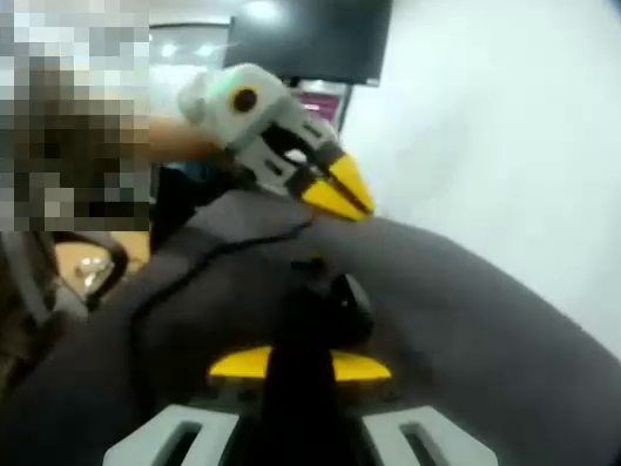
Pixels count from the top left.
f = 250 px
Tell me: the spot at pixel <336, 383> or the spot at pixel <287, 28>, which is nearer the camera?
the spot at pixel <336, 383>

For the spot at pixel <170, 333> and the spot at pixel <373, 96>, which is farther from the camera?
the spot at pixel <373, 96>

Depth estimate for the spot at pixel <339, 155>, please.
20.2 centimeters

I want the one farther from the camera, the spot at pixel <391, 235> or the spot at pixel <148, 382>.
the spot at pixel <391, 235>

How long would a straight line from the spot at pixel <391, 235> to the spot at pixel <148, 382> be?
53.8 centimeters

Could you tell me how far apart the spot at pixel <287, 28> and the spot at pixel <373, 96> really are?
112.8 centimeters

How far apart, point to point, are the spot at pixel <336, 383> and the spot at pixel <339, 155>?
17.3 centimeters

